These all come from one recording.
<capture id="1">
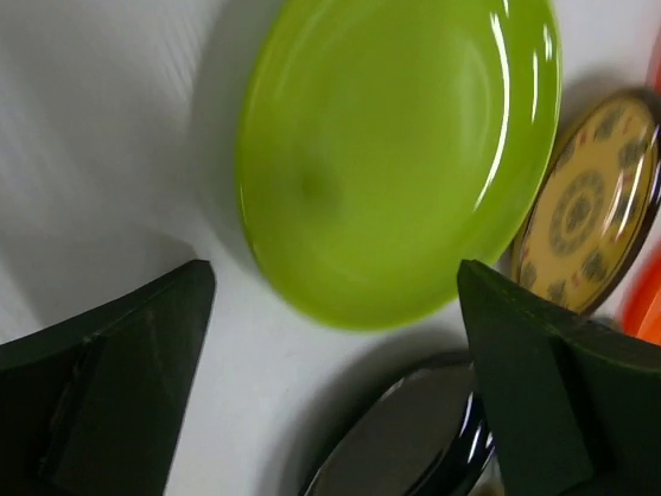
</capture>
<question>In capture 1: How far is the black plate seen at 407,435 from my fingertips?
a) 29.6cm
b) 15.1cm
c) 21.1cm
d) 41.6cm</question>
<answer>b</answer>
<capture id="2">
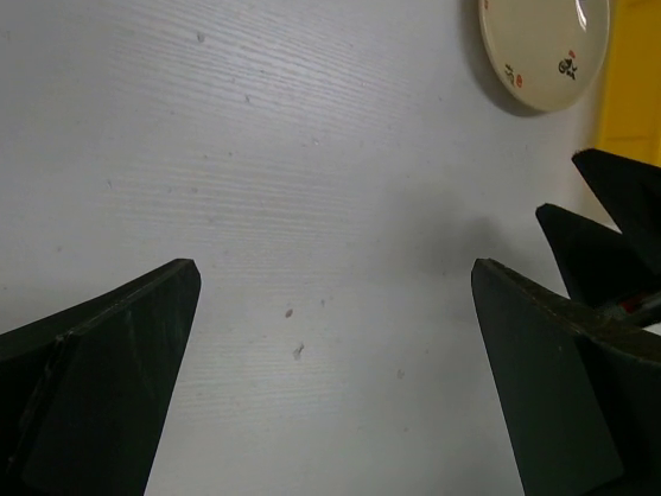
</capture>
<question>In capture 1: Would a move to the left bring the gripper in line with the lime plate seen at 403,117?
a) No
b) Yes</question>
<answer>a</answer>
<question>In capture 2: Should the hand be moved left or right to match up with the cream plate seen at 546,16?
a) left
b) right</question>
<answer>b</answer>
